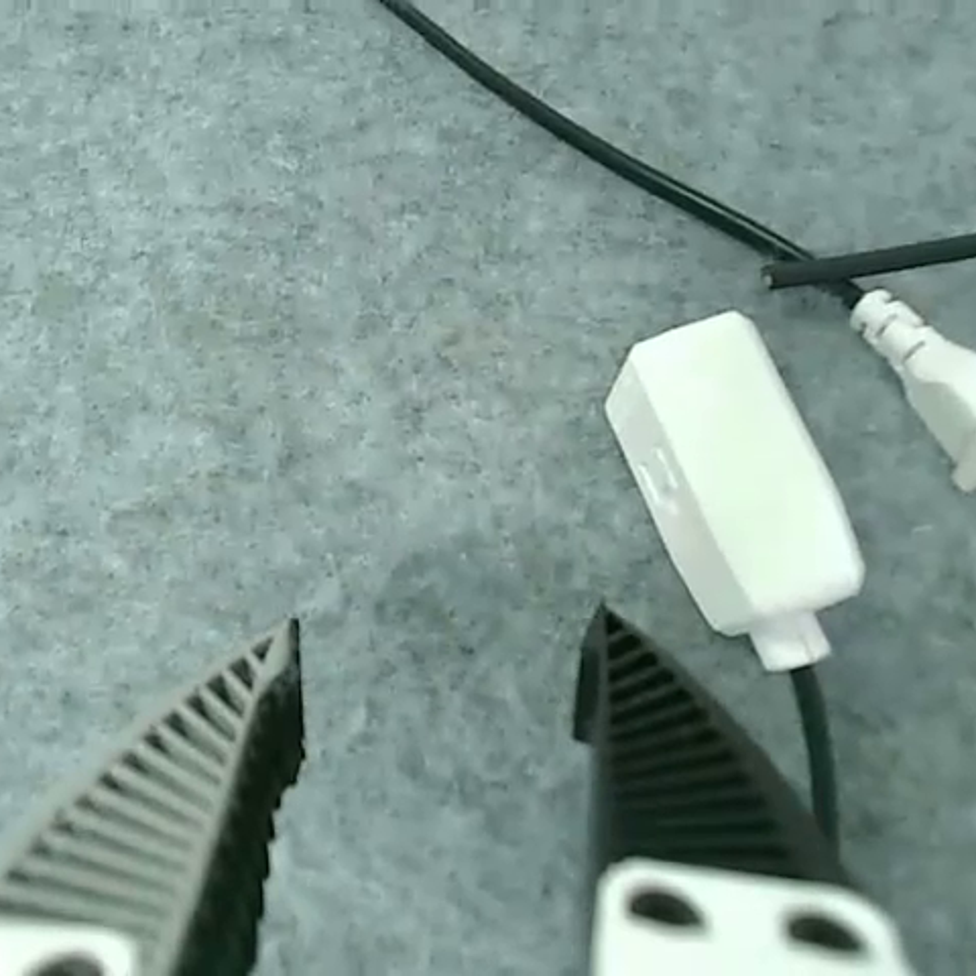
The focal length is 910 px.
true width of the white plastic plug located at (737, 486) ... 30 mm.
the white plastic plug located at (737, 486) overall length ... 57 mm.
